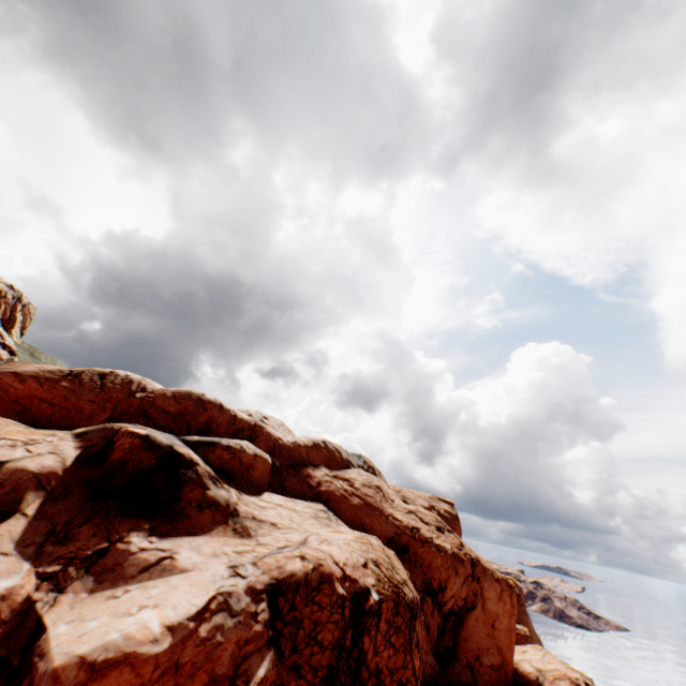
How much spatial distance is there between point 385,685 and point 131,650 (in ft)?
35.1

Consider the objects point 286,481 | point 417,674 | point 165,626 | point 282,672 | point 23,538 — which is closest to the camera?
point 165,626

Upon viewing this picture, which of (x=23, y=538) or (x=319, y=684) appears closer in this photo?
(x=319, y=684)

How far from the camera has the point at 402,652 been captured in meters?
15.4

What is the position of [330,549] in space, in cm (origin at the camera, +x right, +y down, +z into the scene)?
(-62, 1031, 1714)

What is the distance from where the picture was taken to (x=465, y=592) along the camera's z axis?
28.1 metres

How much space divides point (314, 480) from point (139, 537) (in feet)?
49.4

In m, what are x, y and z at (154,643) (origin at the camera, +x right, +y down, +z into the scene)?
(-5.74, 9.17, 10.46)

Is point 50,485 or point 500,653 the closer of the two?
point 50,485

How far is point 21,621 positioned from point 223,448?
1273cm

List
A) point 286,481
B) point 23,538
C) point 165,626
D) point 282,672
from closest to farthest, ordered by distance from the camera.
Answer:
point 165,626, point 282,672, point 23,538, point 286,481

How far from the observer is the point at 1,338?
6912 cm

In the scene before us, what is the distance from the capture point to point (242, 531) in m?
18.5

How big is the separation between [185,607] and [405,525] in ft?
68.3

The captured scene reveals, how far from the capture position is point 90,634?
1078 centimetres

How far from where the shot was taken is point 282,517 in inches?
838

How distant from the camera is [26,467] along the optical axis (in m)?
15.9

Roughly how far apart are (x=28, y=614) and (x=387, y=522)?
2279 cm

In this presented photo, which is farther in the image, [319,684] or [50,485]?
[50,485]

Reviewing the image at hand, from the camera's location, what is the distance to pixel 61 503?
16.3 metres

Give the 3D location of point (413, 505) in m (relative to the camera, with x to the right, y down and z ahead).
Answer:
(7.66, 17.72, 37.44)

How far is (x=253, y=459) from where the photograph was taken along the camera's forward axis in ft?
83.3

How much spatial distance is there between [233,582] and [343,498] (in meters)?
15.5
